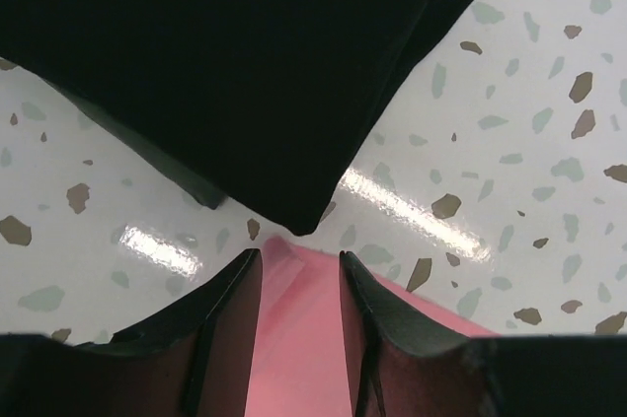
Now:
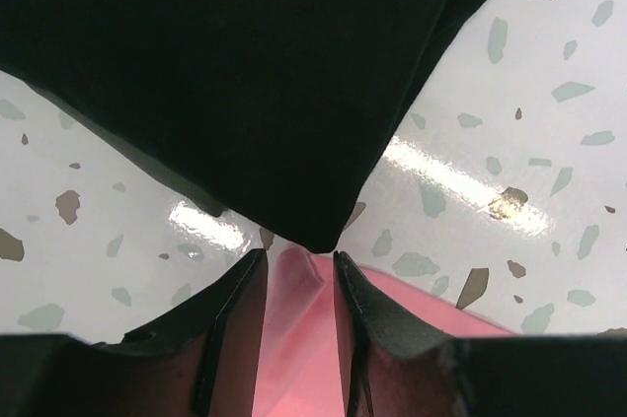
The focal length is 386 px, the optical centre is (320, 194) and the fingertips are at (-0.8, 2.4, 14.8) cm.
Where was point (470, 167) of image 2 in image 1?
[418, 176]
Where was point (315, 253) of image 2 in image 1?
[297, 236]
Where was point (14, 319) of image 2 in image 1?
[14, 301]
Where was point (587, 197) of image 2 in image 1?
[504, 203]
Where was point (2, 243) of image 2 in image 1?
[11, 228]
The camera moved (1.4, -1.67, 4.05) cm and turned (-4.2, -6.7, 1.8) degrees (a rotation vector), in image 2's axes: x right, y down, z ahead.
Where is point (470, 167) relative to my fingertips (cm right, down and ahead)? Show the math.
Same point in image 1: (418, 176)
Lens distortion: small
Corrected for the turn = (418, 176) rotated by (4.2, 6.7, -1.8) degrees = (467, 142)
Shift in y = 142 - 167 = -25 px
Pixels from centre = 142 - 194 = -52 px
Depth = (focal length · move down - pixels from centre · move ahead) / shift = (386 · (-1.67) - (-52) · 4.05) / (-25) = (-644.62 - (-210.6)) / (-25) = -434.02 / (-25) = 17.4 cm
Right of the camera = (x - centre x) · depth / focal length = (470 - 320) · 17.4 / 386 = 6.8 cm
Down from the camera = (y - centre y) · depth / focal length = (167 - 194) · 17.4 / 386 = -1.2 cm
From the fingertips = (right, down, depth) - fingertips = (6.8, -1.2, 17.4) - (-0.8, 2.4, 14.8) = (7.6, -3.6, 2.6) cm
Between the fingers? no
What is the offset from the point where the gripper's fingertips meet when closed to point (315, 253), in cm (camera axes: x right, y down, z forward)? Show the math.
Same point in image 1: (297, 236)
Lens distortion: small
Corrected for the turn = (297, 236) rotated by (4.2, 6.7, -1.8) degrees = (343, 208)
Shift in y = 208 - 253 = -45 px
Pixels from centre = 208 - 194 = 14 px
Depth = (focal length · move down - pixels from centre · move ahead) / shift = (386 · (-1.67) - 14 · 4.05) / (-45) = (-644.62 - 56.7) / (-45) = -701.32 / (-45) = 15.6 cm
Right of the camera = (x - centre x) · depth / focal length = (315 - 320) · 15.6 / 386 = -0.2 cm
Down from the camera = (y - centre y) · depth / focal length = (253 - 194) · 15.6 / 386 = 2.4 cm
From the fingertips = (right, down, depth) - fingertips = (-0.2, 2.4, 15.6) - (-0.8, 2.4, 14.8) = (0.6, 0.0, 0.8) cm
Between the fingers? maybe
